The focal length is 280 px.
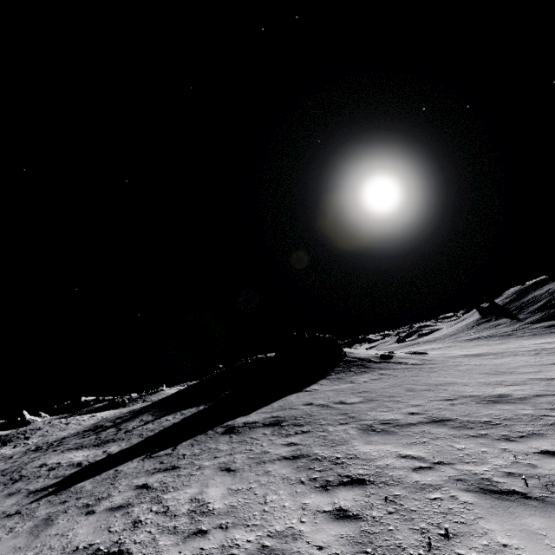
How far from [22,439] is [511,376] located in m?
45.3

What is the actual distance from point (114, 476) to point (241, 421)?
5.19 meters

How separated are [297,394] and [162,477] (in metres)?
9.63

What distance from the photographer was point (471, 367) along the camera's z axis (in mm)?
16266

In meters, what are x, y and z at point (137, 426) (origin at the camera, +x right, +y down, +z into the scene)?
(-8.97, 9.53, 17.78)

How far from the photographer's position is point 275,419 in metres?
11.6

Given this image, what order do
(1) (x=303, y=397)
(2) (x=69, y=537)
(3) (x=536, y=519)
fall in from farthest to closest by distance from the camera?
(1) (x=303, y=397)
(2) (x=69, y=537)
(3) (x=536, y=519)

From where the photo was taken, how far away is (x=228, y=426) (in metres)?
12.2

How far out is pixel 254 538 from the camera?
13.5 ft

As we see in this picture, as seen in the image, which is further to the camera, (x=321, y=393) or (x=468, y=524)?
(x=321, y=393)

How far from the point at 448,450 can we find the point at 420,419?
8.36 feet

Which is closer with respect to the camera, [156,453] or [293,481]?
[293,481]

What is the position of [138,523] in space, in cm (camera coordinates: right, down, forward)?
(-266, 469, 530)

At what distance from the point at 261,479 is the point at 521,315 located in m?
58.8

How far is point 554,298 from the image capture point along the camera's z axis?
44750 mm

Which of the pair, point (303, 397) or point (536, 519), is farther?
point (303, 397)

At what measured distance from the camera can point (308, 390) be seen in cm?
1677

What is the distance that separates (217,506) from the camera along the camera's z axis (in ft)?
17.3

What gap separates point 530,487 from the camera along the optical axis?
412 cm

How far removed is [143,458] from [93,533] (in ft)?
18.3

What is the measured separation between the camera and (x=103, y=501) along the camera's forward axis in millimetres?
6883

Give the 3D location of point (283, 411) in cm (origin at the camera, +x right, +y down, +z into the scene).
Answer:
(26, 614, 1272)

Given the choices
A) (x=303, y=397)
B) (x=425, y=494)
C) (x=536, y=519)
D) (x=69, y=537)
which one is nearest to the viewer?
(x=536, y=519)
